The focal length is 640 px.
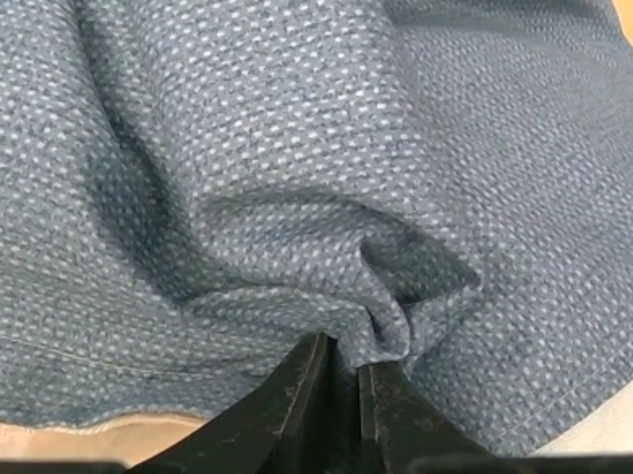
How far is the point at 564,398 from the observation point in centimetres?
12.8

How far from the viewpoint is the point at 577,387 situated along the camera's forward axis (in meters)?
0.129

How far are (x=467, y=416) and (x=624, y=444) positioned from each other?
81 millimetres

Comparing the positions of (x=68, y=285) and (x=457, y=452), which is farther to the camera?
(x=68, y=285)

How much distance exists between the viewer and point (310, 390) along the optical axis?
0.358 ft

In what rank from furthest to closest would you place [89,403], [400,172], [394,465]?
[89,403]
[400,172]
[394,465]

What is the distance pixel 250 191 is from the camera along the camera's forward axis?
0.121 meters

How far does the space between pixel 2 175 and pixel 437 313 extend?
3.48 inches

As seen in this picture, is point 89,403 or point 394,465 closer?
point 394,465

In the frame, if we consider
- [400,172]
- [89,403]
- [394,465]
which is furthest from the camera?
[89,403]

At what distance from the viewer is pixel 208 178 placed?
0.121 m

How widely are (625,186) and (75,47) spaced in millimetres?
135

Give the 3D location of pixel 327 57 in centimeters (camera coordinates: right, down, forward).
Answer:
(0.2, -3.3, 12.1)

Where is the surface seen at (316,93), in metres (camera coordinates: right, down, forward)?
(0.000, -0.027, 0.120)

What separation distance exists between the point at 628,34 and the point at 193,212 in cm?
36.0

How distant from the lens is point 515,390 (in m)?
0.130

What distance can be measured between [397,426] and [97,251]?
69mm

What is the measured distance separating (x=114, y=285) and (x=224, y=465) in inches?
2.54

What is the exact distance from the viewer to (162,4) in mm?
126

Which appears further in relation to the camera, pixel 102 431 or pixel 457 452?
pixel 102 431

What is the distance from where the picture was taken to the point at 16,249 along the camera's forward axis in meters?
0.124

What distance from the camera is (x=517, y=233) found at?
14.7 centimetres

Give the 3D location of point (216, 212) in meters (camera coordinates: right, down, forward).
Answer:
(-0.019, -0.005, 0.126)
